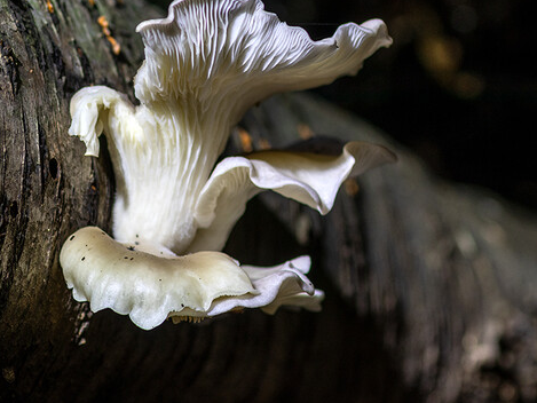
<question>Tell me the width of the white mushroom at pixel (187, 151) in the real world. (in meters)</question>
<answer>0.13 m</answer>
